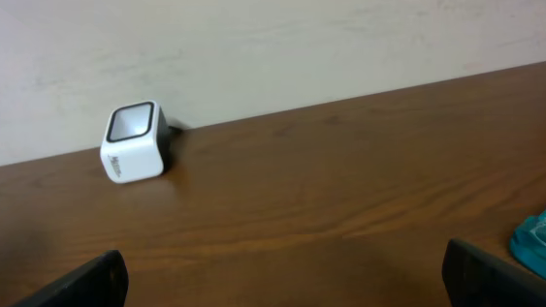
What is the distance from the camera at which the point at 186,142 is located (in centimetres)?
58.3

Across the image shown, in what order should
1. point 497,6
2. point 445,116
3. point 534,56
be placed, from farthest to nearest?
1. point 534,56
2. point 497,6
3. point 445,116

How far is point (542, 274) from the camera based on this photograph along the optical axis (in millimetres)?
239

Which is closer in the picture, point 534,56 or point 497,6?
point 497,6

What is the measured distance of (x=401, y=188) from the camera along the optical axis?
36.4cm

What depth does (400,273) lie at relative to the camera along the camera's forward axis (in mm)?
268

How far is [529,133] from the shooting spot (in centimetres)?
40.6

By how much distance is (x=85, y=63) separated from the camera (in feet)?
1.864

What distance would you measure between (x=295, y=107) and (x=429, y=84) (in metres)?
0.259

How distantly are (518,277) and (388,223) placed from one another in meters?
0.265

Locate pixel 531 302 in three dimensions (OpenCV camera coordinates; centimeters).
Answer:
(5.2, 3.0, 6.1)

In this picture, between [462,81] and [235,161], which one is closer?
[235,161]

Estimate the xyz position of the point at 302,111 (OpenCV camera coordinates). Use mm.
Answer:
(56, -79, 604)

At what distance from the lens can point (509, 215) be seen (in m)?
0.298

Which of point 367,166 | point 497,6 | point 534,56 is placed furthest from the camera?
point 534,56

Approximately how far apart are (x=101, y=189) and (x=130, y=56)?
0.240 metres

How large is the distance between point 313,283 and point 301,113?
0.372 metres

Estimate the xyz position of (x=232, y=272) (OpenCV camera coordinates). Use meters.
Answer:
(-0.040, 0.117, 0.307)

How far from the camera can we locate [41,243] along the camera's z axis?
40.5 cm

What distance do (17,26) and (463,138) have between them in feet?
2.382

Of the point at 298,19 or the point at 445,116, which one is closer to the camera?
the point at 445,116

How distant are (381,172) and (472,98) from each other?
25.8 cm

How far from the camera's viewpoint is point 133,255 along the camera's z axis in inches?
13.94
